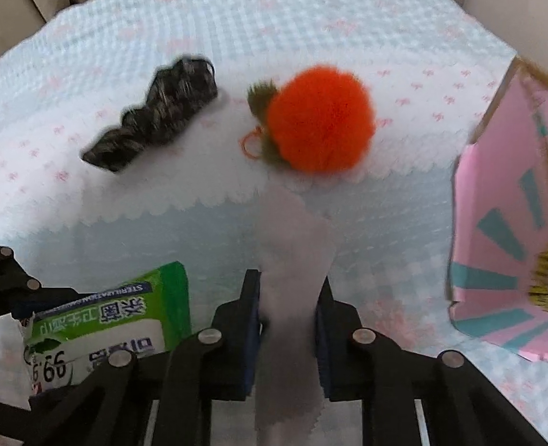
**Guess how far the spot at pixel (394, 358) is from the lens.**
0.066m

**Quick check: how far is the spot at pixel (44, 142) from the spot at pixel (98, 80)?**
0.101m

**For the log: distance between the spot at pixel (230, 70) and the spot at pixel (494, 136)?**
0.254m

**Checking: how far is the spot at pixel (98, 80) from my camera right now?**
0.279m

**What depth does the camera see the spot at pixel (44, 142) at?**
0.239m

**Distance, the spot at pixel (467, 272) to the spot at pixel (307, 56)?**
0.256m

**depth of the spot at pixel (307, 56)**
0.275m

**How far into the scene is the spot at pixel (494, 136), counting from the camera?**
0.179m

